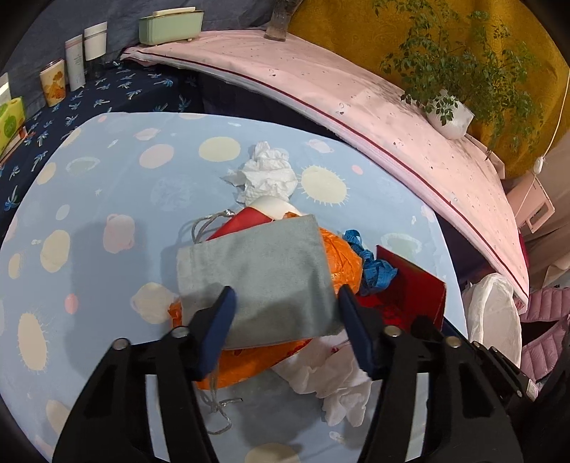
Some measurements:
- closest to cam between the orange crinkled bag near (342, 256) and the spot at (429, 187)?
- The orange crinkled bag near (342, 256)
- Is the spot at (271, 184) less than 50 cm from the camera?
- Yes
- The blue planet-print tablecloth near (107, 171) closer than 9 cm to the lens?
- No
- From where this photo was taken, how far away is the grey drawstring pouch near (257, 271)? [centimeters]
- 12.3 cm
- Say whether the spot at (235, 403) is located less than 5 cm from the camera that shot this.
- No
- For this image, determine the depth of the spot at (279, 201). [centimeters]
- 17.5 cm
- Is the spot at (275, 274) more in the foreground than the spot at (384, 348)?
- No
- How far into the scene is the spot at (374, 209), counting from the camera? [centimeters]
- 26.6 cm
